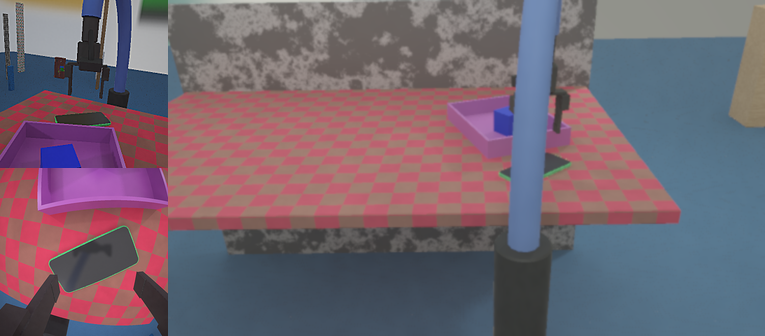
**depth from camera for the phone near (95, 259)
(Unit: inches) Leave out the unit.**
6.4

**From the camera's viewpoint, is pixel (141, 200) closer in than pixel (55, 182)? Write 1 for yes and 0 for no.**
1

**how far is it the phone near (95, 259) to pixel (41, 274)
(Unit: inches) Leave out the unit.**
4.4

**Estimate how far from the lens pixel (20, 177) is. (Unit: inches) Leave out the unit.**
5.6

